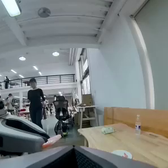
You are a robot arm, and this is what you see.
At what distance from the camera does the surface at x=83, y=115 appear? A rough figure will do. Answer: Roughly 2.70 m.
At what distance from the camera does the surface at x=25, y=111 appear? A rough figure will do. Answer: Roughly 2.84 m.
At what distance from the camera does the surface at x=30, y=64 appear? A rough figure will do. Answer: Roughly 4.29 m.
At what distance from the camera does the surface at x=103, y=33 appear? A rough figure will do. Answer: Roughly 2.20 m.
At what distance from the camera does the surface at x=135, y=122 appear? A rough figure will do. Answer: Roughly 0.85 m.
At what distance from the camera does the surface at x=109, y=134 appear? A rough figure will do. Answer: Roughly 0.89 m.
